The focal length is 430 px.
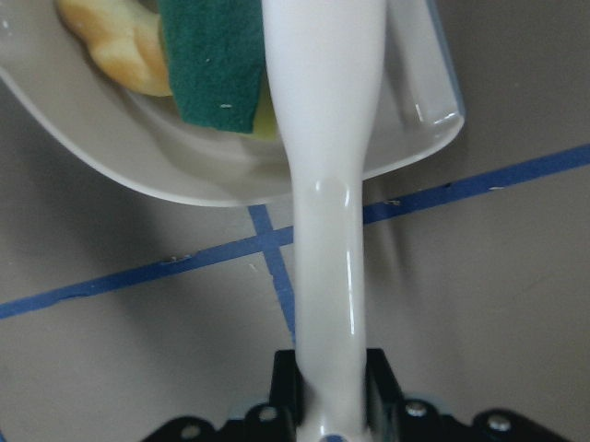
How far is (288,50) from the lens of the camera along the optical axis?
0.471 feet

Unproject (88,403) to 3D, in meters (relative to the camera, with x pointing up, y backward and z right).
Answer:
(-0.122, -0.285, -0.139)

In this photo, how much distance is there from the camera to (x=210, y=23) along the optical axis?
17.4 centimetres

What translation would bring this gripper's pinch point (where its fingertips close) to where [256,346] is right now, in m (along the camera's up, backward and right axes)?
(-0.017, -0.095, -0.036)

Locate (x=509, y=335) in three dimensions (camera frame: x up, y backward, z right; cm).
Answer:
(-6.2, -23.3, 11.6)

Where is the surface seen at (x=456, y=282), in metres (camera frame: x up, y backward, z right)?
(-0.032, -0.228, 0.086)

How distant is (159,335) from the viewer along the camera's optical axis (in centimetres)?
26.2

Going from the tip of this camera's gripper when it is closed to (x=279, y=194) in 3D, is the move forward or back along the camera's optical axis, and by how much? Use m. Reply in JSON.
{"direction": "forward", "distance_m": 0.040}

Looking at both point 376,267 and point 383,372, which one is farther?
point 376,267

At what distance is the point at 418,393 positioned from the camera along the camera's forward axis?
9.90 inches

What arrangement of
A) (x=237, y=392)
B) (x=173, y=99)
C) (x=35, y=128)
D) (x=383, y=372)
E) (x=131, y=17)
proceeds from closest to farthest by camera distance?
(x=383, y=372) < (x=131, y=17) < (x=173, y=99) < (x=35, y=128) < (x=237, y=392)

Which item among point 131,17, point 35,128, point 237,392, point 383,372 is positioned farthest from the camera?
point 237,392

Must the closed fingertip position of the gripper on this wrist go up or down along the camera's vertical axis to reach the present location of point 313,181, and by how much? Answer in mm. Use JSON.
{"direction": "up", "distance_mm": 72}

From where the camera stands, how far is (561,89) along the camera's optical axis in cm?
19.5

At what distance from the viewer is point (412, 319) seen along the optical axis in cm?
23.8

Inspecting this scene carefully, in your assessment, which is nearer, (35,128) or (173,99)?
(173,99)

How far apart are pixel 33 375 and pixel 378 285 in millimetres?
236

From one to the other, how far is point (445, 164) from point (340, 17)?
0.101m

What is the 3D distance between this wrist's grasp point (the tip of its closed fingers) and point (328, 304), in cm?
3.4

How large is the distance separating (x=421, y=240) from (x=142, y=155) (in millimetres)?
148

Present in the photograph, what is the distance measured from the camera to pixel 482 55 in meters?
0.195

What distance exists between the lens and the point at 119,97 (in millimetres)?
214

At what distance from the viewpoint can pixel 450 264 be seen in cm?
22.6

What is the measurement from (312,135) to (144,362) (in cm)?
19.9

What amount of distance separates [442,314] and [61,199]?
223mm

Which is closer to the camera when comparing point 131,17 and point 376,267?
point 131,17
